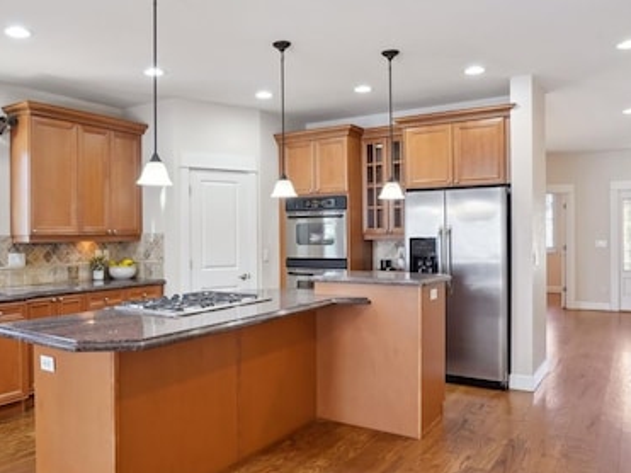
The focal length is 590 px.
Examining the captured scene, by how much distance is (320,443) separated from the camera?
12.5ft

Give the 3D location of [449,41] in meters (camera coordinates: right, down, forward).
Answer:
(0.89, -1.32, 4.12)

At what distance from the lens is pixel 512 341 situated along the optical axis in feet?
17.4

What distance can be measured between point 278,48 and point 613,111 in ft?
14.4

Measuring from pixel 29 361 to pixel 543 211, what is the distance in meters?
4.56

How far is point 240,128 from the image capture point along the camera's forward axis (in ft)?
20.1

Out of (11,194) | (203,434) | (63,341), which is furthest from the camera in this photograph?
(11,194)

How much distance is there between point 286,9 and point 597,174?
8.22 metres

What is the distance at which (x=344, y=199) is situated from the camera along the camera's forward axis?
6.09 m

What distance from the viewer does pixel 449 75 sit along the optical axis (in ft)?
16.5

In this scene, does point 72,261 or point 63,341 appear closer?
point 63,341

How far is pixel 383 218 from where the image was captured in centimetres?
619

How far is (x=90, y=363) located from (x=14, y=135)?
293 centimetres

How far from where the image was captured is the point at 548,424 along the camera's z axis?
4.31m

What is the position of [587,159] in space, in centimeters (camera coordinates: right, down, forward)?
(436, -127, 1023)

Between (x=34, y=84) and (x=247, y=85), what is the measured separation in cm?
184

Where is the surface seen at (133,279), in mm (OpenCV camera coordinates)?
(-1730, 413, 5460)

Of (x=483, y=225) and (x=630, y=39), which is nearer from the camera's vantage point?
(x=630, y=39)

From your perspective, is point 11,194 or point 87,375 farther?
point 11,194

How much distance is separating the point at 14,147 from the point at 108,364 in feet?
9.78

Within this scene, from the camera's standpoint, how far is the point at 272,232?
6.36 m

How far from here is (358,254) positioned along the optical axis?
620 cm

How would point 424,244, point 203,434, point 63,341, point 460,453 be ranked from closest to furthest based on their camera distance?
1. point 63,341
2. point 203,434
3. point 460,453
4. point 424,244
